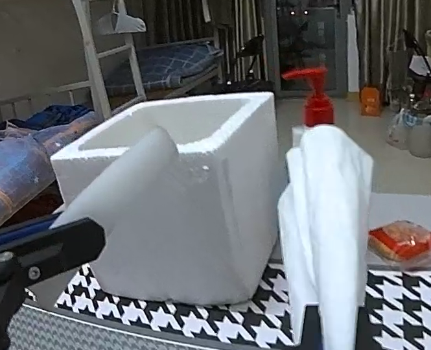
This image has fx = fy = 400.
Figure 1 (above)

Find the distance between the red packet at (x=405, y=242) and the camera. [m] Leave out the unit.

0.37

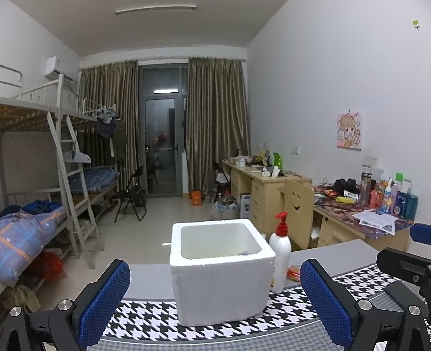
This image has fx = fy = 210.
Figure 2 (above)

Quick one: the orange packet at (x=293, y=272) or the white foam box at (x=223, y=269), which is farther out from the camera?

orange packet

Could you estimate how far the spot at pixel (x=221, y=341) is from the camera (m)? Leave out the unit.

0.29

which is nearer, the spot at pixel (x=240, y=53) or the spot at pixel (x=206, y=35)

spot at pixel (x=206, y=35)

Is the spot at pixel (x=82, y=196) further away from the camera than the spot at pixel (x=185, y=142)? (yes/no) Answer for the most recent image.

No.

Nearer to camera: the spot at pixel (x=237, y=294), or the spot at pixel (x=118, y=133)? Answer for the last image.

spot at pixel (x=237, y=294)

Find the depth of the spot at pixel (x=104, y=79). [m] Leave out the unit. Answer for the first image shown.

3.43

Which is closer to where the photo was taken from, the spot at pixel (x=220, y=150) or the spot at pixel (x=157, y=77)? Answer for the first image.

spot at pixel (x=220, y=150)

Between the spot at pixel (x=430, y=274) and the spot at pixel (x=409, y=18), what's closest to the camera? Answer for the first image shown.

spot at pixel (x=430, y=274)

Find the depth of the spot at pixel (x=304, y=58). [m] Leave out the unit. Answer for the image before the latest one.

3.86

